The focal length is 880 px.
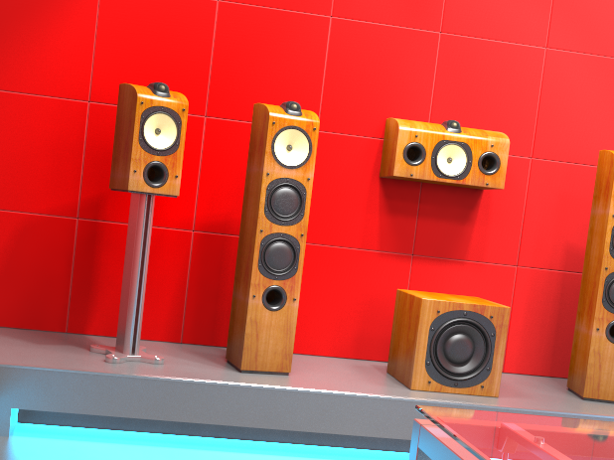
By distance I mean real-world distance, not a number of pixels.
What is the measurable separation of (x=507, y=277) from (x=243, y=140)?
1366 mm

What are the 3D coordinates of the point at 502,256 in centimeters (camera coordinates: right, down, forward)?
(90, 13, 410)

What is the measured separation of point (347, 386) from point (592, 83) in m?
1.90

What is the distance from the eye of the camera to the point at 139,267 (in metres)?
3.30

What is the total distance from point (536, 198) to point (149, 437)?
209 centimetres

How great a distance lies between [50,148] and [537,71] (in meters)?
2.20

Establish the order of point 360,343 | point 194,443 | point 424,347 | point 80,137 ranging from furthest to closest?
point 360,343 > point 80,137 > point 424,347 > point 194,443

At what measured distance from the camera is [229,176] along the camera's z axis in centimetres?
386

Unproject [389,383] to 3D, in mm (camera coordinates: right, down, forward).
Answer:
(330, 611, 3510)

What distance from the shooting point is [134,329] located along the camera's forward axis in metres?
3.34

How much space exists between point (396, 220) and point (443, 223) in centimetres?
22

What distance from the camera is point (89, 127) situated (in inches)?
148

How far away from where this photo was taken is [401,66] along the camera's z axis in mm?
3983

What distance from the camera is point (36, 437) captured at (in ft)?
9.85

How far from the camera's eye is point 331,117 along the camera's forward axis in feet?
12.9

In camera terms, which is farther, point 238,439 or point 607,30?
point 607,30

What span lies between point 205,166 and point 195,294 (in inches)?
22.2

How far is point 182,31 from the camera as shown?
3803 mm

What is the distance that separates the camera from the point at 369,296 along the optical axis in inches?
157

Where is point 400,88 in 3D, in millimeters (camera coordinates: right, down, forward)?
(416, -627, 3985)

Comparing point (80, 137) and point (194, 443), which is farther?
point (80, 137)

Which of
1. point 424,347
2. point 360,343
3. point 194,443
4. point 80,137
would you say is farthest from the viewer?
point 360,343

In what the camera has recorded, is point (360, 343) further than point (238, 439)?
Yes
